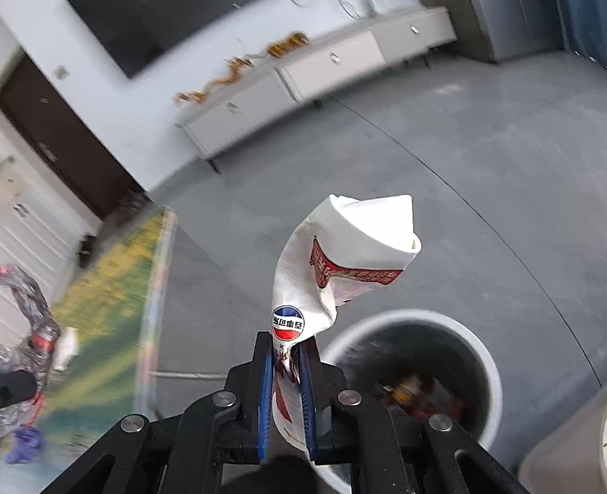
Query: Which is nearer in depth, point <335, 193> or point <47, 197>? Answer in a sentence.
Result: Point <335, 193> is nearer.
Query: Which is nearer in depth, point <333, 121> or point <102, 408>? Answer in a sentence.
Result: Point <102, 408> is nearer.
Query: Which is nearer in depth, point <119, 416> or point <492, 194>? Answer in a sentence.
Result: Point <119, 416> is nearer.
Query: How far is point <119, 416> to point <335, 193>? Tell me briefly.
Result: About 990 mm, straight-line.
